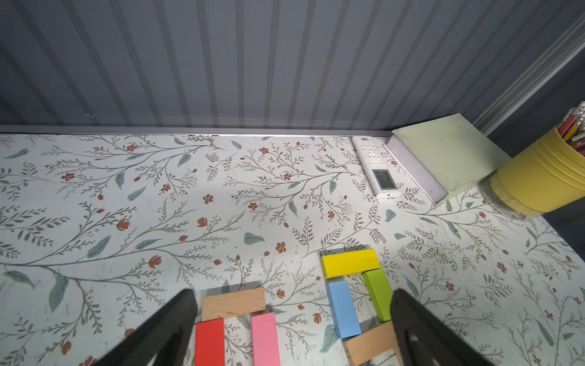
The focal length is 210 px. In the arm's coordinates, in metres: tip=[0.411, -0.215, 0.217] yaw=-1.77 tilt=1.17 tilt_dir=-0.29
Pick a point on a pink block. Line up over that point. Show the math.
Pink block: pixel (265, 339)
Going straight down, the gripper lands at: (260, 337)
Error right in the picture ~ 0.007 m
Error up in the picture ~ -0.003 m
Picture right, in the arm's axes = (cos(yaw), sin(yaw)) = (cos(-1.77), sin(-1.77)) = (-0.198, -0.980)
Picture up, in the arm's axes = (-sin(yaw), cos(yaw)) = (0.980, -0.198)
Move = error right * picture right + error up * picture up = 0.007 * (-0.198, -0.980) + (-0.003) * (0.980, -0.198) = (-0.004, -0.006) m
Goal = tip + move = (0.411, -0.215) + (-0.004, -0.006) = (0.407, -0.221) m
Length of the move = sqrt((-0.004)**2 + (-0.006)**2) = 0.007 m
Lined up already (within 0.02 m)? 0.007 < 0.02, so yes
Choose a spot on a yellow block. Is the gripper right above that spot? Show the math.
Yellow block: pixel (354, 262)
Going straight down, the gripper lands at: (260, 337)
Error right in the picture ~ 0.133 m
Error up in the picture ~ 0.088 m
Picture right, in the arm's axes = (cos(yaw), sin(yaw)) = (cos(-1.77), sin(-1.77)) = (-0.198, -0.980)
Picture up, in the arm's axes = (-sin(yaw), cos(yaw)) = (0.980, -0.198)
Move = error right * picture right + error up * picture up = 0.133 * (-0.198, -0.980) + 0.088 * (0.980, -0.198) = (0.060, -0.148) m
Goal = tip + move = (0.411, -0.215) + (0.060, -0.148) = (0.471, -0.363) m
Length of the move = sqrt(0.060**2 + (-0.148)**2) = 0.160 m
Lined up (within 0.02 m)? 0.160 >= 0.02, so no
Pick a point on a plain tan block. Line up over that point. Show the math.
Plain tan block: pixel (234, 304)
Going straight down, the gripper lands at: (260, 337)
Error right in the picture ~ -0.034 m
Error up in the picture ~ 0.031 m
Picture right, in the arm's axes = (cos(yaw), sin(yaw)) = (cos(-1.77), sin(-1.77)) = (-0.198, -0.980)
Picture up, in the arm's axes = (-sin(yaw), cos(yaw)) = (0.980, -0.198)
Move = error right * picture right + error up * picture up = -0.034 * (-0.198, -0.980) + 0.031 * (0.980, -0.198) = (0.037, 0.027) m
Goal = tip + move = (0.411, -0.215) + (0.037, 0.027) = (0.448, -0.188) m
Length of the move = sqrt(0.037**2 + 0.027**2) = 0.046 m
Lined up already (within 0.02 m)? 0.046 >= 0.02, so no
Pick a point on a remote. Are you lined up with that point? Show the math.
Remote: pixel (382, 184)
Going straight down, the gripper lands at: (260, 337)
Error right in the picture ~ 0.219 m
Error up in the picture ~ 0.233 m
Picture right, in the arm's axes = (cos(yaw), sin(yaw)) = (cos(-1.77), sin(-1.77)) = (-0.198, -0.980)
Picture up, in the arm's axes = (-sin(yaw), cos(yaw)) = (0.980, -0.198)
Move = error right * picture right + error up * picture up = 0.219 * (-0.198, -0.980) + 0.233 * (0.980, -0.198) = (0.185, -0.261) m
Goal = tip + move = (0.411, -0.215) + (0.185, -0.261) = (0.596, -0.476) m
Length of the move = sqrt(0.185**2 + (-0.261)**2) = 0.320 m
Lined up (within 0.02 m)? 0.320 >= 0.02, so no
